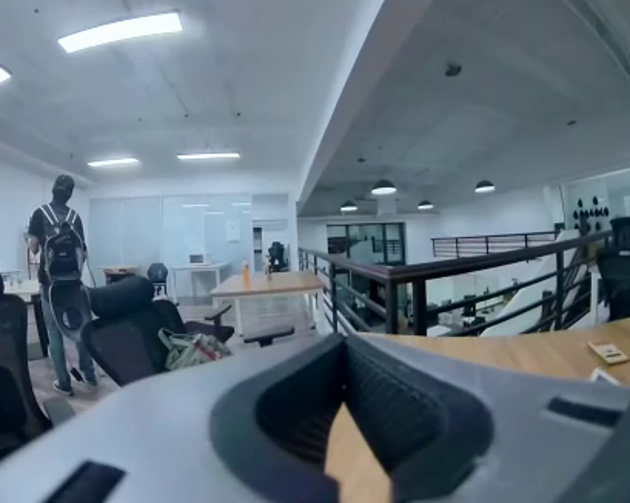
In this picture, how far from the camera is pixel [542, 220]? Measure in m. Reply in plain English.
Around 4.59 m.
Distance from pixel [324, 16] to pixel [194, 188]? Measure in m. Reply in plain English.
The distance is about 4.25 m.
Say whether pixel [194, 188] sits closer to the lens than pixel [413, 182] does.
Yes
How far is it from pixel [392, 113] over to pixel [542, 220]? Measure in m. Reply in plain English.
About 5.31 m, straight-line.
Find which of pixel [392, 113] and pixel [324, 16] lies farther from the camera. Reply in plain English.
That would be pixel [392, 113].
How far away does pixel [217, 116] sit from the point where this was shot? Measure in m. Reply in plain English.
Its depth is about 3.85 m.
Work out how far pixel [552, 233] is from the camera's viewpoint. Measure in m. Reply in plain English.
Looks like 4.31 m.
